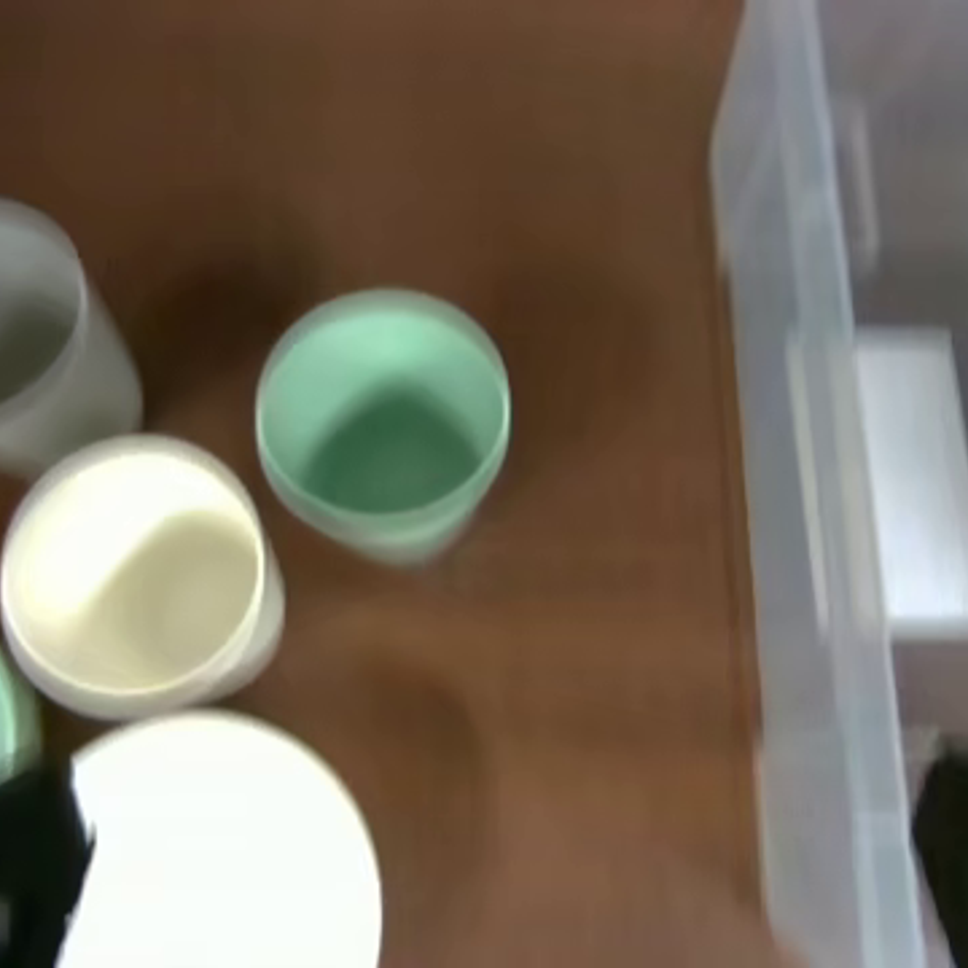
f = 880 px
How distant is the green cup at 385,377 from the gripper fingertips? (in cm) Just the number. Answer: 24.6
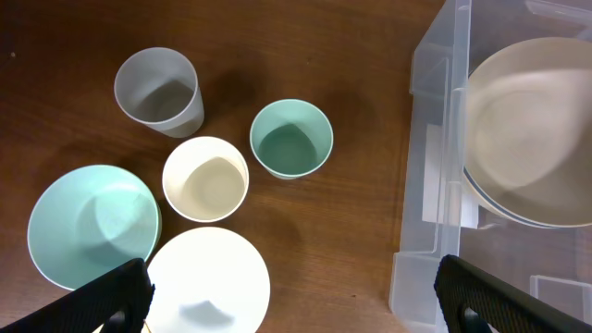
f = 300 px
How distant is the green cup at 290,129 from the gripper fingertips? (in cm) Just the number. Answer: 27.0
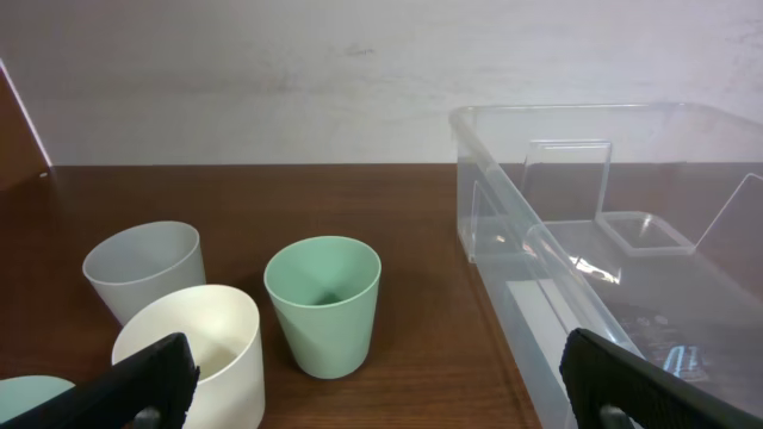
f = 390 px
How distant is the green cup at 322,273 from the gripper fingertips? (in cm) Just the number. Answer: 21.4
